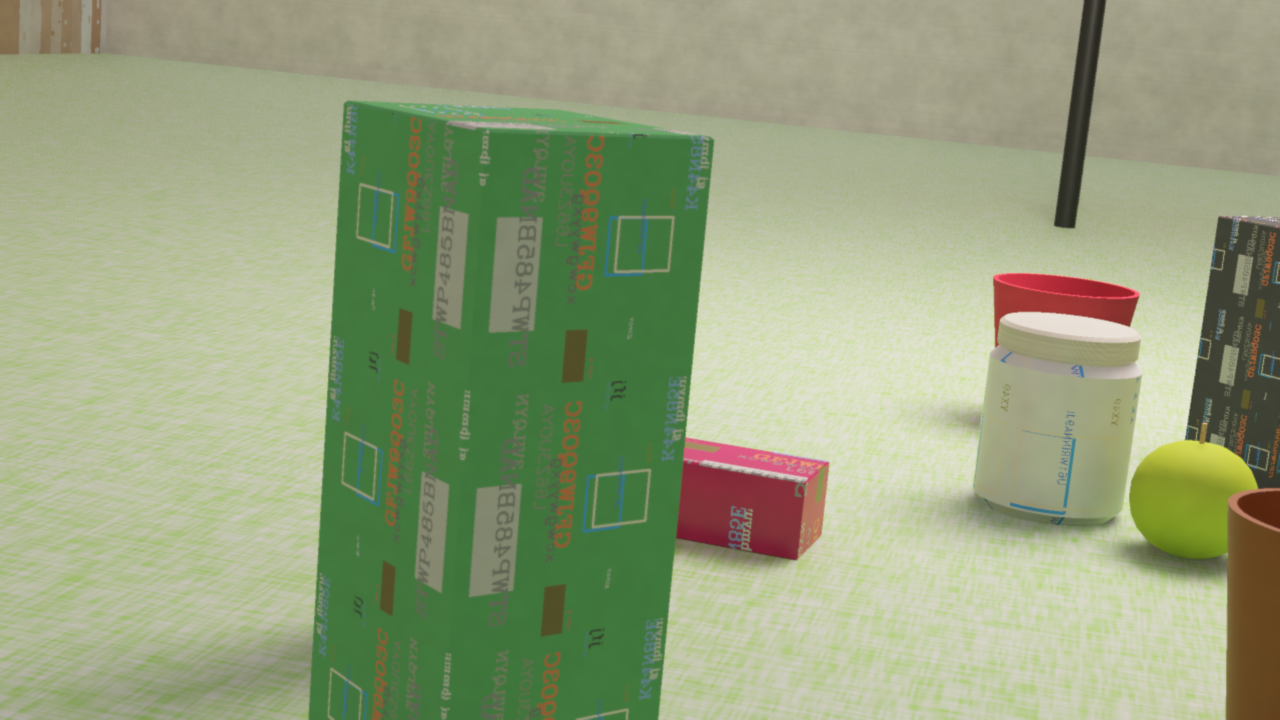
<question>From the camera, how far is the jar @ (1058, 419)?</question>
<answer>925 mm</answer>
<question>Which has more distance from the camera: pixel (358, 548) or pixel (975, 369)?</question>
<answer>Pixel (975, 369)</answer>
<question>the depth at pixel (637, 579)?</question>
<answer>489 mm</answer>
<question>Estimate how far from the lens pixel (1275, 552) is.</question>
<answer>616 mm</answer>
